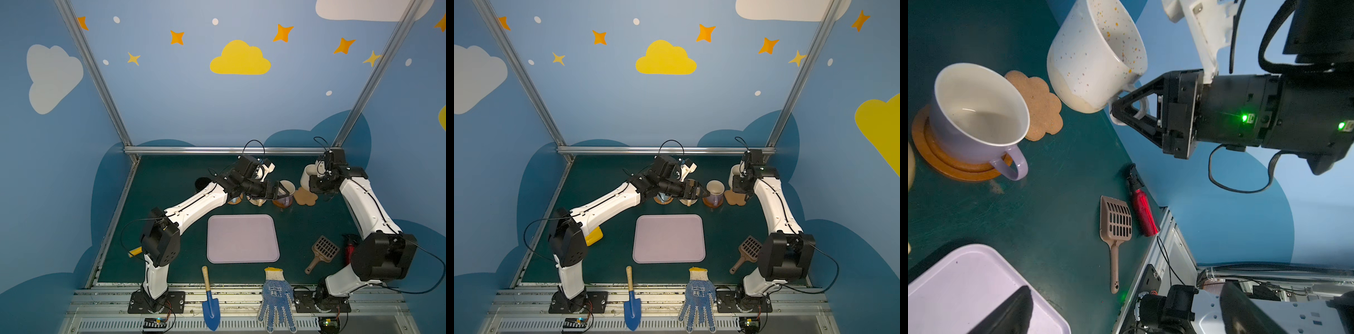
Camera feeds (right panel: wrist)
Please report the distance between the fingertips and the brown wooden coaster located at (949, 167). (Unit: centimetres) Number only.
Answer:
27.3
